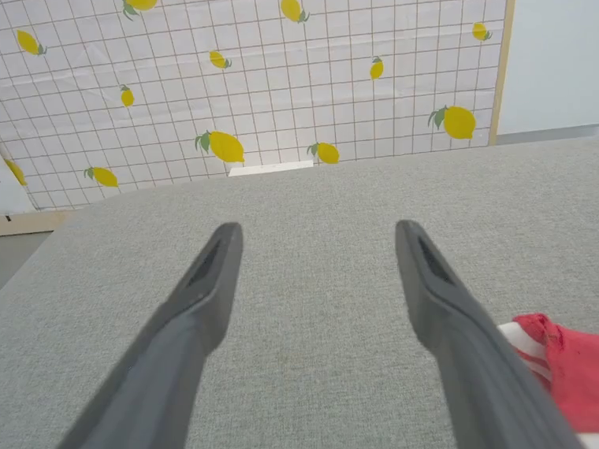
**What's the distance from my viewpoint to the point at <320, 322>, in metres?**
approx. 0.26 m

**Determine the distance from the point at <53, 350> to the point at <320, 322>. (in metres)**
approx. 0.20 m

**Tell me the distance from the camera to the point at <407, 182>. (in metres)**
approx. 0.41 m

**The point at <208, 214>: more than 0.55 m from the lens or not?**
no

**Distance from camera: which is greater, the point at <379, 231> or the point at <303, 429>?**
the point at <379, 231>

